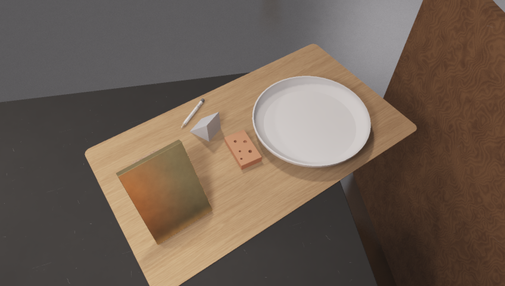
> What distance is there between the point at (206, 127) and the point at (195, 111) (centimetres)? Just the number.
11
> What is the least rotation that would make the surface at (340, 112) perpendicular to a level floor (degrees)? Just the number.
90
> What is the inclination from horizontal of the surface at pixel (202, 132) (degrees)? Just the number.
90
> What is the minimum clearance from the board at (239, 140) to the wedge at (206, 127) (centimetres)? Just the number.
3
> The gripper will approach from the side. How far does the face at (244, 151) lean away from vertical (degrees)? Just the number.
89
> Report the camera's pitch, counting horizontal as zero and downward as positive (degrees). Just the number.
53
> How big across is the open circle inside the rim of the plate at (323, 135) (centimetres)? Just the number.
27
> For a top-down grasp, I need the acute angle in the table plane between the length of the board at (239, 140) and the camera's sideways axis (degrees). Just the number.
62
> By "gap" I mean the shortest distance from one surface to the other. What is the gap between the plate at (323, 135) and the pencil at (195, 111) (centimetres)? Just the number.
14
